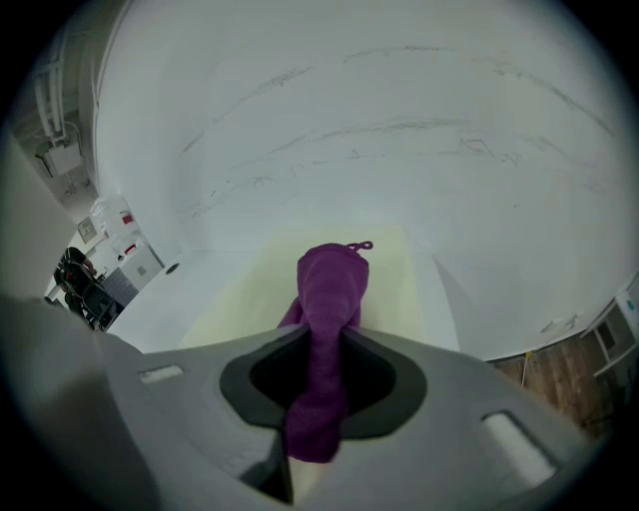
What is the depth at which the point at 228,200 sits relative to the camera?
31.2 centimetres

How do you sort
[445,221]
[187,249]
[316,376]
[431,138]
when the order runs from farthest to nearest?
[187,249] → [445,221] → [431,138] → [316,376]

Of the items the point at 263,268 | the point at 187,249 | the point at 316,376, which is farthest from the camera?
the point at 187,249

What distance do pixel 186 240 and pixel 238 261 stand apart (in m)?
0.36

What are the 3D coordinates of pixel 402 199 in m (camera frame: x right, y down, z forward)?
(0.127, -0.083, 0.208)

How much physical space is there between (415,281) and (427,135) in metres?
0.21

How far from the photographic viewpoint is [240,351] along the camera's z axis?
0.201 ft

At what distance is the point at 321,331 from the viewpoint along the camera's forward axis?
0.316ft

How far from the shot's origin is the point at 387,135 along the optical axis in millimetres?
163

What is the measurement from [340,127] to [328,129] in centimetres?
1.7

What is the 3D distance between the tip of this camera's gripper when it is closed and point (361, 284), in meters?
0.05

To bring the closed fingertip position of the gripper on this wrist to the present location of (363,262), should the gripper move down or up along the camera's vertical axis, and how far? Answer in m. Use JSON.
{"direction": "up", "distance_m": 0.045}

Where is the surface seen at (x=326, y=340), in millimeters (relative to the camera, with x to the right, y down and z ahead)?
(4, 60, 95)

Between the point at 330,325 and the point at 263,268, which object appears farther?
the point at 263,268

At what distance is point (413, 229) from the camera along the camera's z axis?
0.750ft

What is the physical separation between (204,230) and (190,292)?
209 mm

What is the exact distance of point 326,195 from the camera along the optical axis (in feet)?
0.80

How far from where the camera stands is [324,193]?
0.24 m

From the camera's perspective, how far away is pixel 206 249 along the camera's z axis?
1.562 feet

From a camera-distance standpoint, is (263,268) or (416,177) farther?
(263,268)

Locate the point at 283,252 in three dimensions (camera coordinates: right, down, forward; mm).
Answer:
(-84, -3, 332)

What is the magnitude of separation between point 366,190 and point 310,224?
0.12m

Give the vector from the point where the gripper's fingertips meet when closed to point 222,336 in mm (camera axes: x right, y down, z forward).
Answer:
(-154, 84, 96)

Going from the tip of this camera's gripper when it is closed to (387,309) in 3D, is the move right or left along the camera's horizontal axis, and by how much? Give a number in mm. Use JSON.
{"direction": "right", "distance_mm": 94}

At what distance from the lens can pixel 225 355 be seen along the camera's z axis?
0.06 metres

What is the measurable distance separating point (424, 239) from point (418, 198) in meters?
0.07
